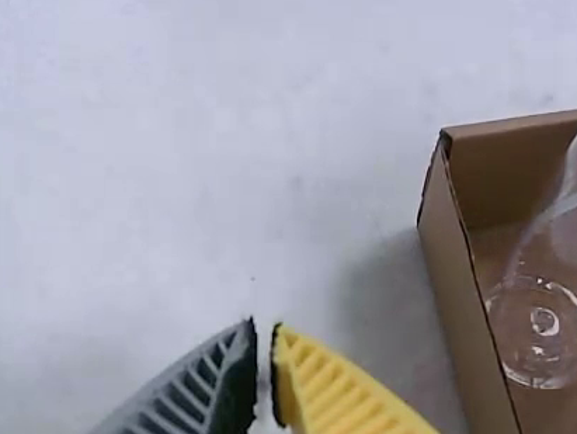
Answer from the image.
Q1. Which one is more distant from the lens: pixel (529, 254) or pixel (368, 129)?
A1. pixel (368, 129)

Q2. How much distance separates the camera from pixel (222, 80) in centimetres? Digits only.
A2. 25.2

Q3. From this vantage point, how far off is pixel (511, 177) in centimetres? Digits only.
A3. 18.8

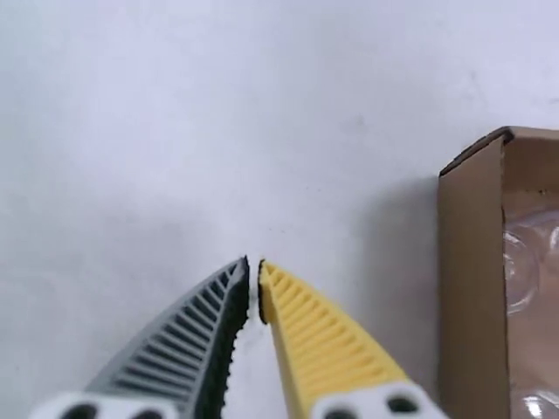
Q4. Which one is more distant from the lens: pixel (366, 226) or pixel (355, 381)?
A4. pixel (366, 226)

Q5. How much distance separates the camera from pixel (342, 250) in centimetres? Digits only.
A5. 17.3

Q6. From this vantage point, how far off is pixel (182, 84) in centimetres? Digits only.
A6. 18.6

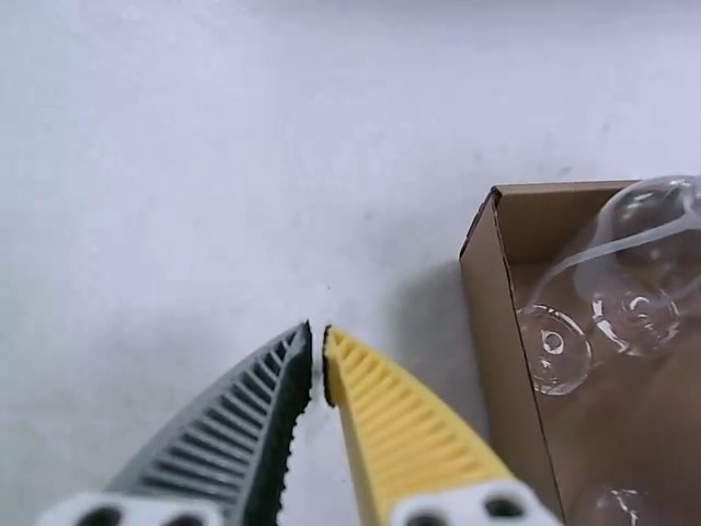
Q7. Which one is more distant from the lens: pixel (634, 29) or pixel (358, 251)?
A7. pixel (634, 29)

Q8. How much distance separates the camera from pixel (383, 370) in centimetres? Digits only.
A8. 11.6

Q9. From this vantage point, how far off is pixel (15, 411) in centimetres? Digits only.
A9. 17.6

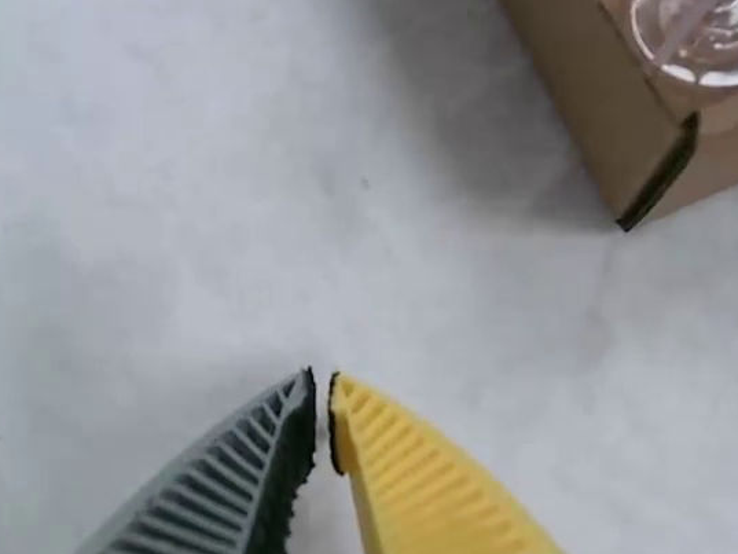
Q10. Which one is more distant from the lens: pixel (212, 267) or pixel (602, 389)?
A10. pixel (212, 267)

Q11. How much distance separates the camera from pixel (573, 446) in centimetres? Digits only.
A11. 13.2

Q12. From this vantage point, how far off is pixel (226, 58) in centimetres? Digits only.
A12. 16.5

